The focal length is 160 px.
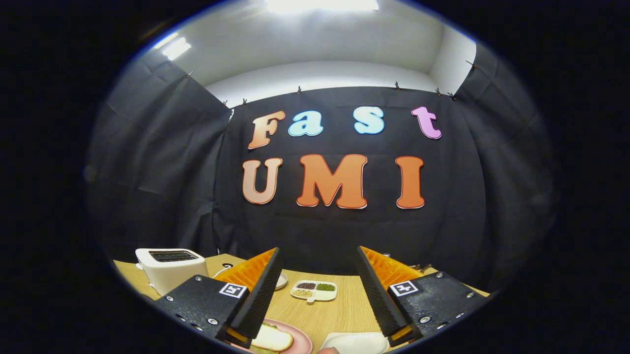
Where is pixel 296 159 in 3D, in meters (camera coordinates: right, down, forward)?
(-0.141, -0.165, 0.953)

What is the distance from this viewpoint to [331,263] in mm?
749

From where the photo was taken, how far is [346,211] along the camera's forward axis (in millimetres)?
803

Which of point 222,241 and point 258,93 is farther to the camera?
point 258,93

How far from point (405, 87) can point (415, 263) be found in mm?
1528

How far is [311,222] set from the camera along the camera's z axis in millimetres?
833

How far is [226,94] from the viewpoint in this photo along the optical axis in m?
1.480

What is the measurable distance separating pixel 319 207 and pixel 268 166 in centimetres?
44.1

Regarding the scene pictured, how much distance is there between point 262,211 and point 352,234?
552 millimetres

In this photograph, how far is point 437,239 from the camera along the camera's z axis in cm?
64.2

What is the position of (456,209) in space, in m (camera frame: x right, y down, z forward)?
(0.763, 0.165, 0.646)

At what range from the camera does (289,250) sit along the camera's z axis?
0.825m

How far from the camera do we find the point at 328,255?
2.508ft

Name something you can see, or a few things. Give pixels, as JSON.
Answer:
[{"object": "pink plate", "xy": [301, 343]}, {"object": "bread", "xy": [272, 339]}, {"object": "white toaster", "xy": [170, 268]}, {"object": "white tray", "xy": [357, 341]}, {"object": "wooden desk", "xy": [339, 309]}]

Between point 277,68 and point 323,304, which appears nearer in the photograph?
point 323,304

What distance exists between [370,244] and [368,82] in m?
1.440

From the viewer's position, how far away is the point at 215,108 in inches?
43.53

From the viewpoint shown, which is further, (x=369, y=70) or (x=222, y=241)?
(x=369, y=70)
